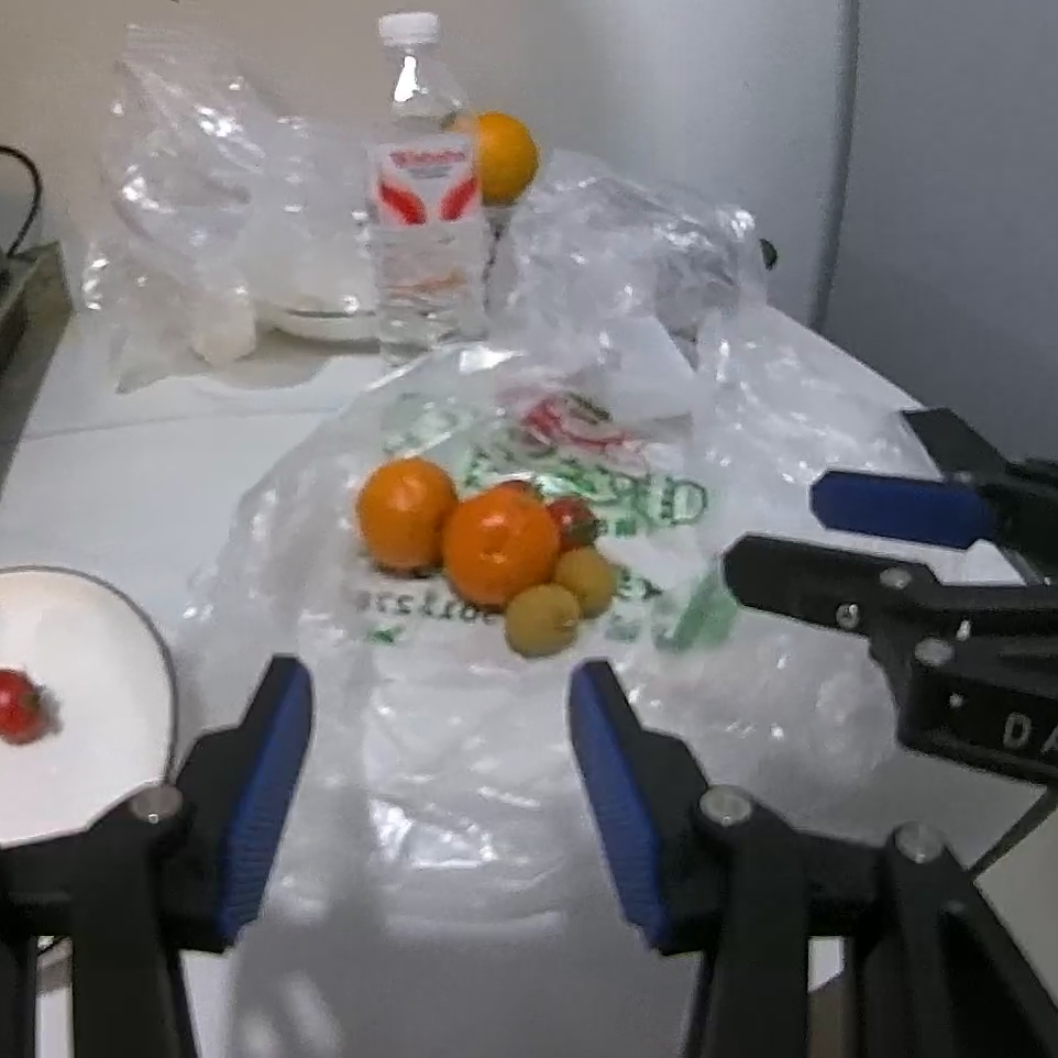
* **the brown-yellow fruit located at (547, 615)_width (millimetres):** 28
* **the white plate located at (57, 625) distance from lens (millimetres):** 242
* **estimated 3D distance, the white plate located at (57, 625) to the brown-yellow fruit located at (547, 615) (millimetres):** 194
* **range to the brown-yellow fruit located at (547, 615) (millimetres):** 238
